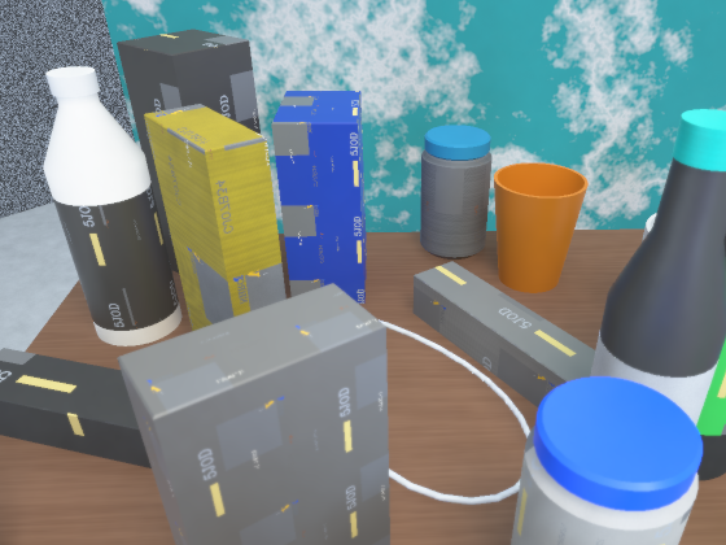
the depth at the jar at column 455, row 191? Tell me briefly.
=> The depth of the jar at column 455, row 191 is 60.0 cm.
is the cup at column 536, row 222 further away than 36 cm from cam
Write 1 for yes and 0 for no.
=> 1
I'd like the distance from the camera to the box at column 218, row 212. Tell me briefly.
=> The distance from the camera to the box at column 218, row 212 is 39.3 cm.
